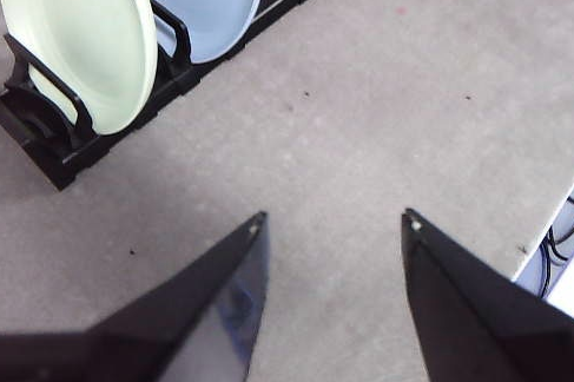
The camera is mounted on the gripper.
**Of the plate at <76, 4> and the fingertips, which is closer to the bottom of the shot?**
The fingertips are nearer the bottom of the shot than the plate at <76, 4>.

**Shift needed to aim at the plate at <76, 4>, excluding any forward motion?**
Correction is 226 millimeters to the left and 2 millimeters up.

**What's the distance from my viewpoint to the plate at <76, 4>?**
Maybe 469 millimeters.

